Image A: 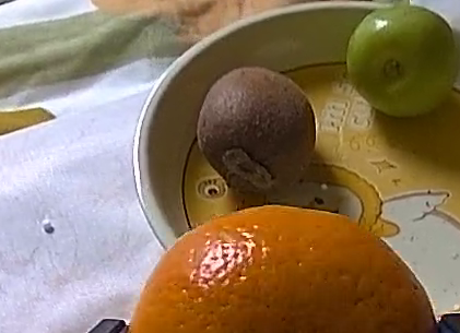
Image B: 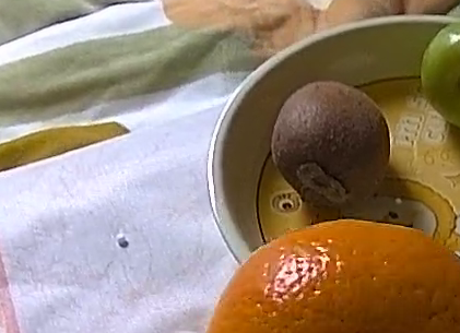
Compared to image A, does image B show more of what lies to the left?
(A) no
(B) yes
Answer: B
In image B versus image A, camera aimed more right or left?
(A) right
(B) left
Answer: B
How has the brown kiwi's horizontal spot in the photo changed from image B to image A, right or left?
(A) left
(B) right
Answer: A
